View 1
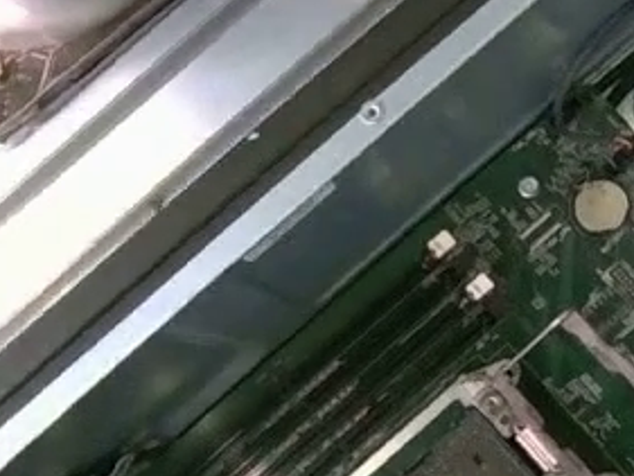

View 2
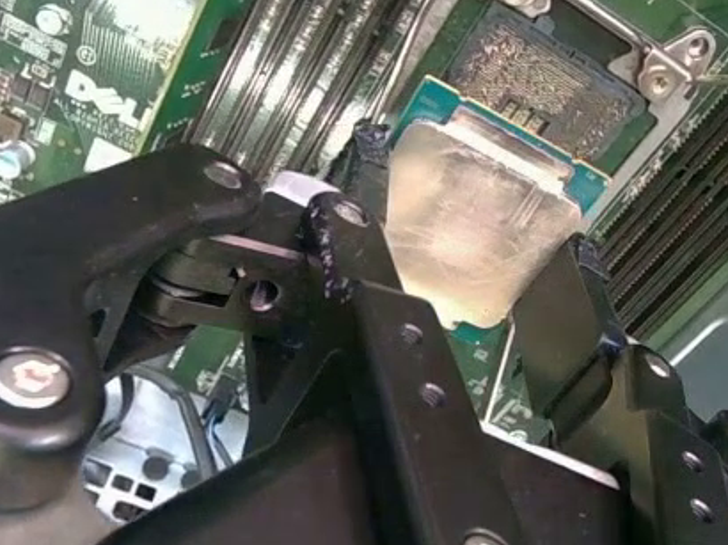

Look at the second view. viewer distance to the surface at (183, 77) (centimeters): 16.6
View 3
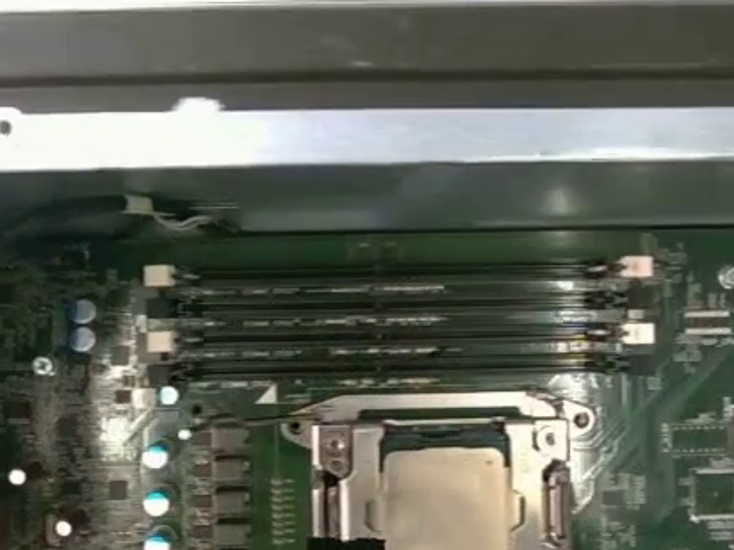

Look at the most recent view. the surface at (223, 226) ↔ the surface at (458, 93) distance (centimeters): 14.9
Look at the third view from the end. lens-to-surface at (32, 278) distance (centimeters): 38.9
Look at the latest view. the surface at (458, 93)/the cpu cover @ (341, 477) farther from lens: cpu cover @ (341, 477)
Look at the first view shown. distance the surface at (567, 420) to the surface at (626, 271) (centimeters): 5.9
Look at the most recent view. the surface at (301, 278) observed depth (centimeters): 23.0
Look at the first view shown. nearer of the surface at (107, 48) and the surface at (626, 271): surface at (626, 271)
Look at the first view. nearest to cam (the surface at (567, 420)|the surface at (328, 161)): surface at (328, 161)
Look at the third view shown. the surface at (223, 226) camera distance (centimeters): 22.3
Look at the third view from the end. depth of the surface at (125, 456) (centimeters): 32.2
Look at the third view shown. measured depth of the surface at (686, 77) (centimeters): 8.9
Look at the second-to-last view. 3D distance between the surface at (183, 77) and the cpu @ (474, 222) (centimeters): 7.7
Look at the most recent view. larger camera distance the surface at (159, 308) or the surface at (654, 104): surface at (159, 308)
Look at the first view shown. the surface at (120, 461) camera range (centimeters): 31.9
